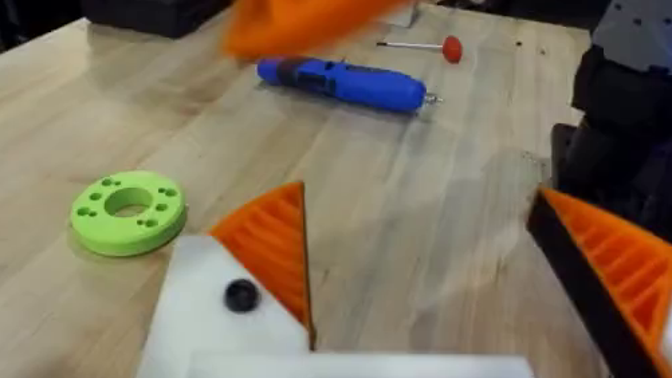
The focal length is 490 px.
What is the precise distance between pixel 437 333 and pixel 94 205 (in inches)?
11.05

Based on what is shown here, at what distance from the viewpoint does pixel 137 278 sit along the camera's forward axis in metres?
0.35

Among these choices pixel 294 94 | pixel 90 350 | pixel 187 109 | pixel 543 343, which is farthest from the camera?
pixel 294 94

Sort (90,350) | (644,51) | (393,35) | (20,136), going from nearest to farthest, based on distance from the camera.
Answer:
1. (90,350)
2. (644,51)
3. (20,136)
4. (393,35)

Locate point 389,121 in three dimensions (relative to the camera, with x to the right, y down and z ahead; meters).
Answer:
(0.062, -0.079, 0.573)

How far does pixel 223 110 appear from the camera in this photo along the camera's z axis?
0.56 metres

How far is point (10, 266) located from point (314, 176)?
0.26 meters

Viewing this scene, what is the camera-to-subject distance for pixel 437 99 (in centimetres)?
62.4

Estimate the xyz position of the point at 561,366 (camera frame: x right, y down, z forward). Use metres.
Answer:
(0.149, 0.118, 0.336)

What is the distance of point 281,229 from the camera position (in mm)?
168

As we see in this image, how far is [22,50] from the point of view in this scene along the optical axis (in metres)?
0.64

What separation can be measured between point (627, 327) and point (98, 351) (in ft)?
0.95

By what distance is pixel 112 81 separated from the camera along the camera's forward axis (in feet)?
1.94

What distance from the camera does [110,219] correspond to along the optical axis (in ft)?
1.22

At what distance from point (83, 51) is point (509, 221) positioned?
0.58 metres

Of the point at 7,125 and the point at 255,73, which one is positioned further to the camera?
the point at 255,73

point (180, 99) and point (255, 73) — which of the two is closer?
point (180, 99)

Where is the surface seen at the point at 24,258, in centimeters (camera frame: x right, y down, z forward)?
(-23.7, 5.3, 35.8)

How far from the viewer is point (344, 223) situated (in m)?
0.43

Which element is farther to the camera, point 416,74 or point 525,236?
point 416,74

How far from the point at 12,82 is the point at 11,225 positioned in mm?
275

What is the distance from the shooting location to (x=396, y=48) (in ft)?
2.44

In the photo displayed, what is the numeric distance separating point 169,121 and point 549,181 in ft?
1.33
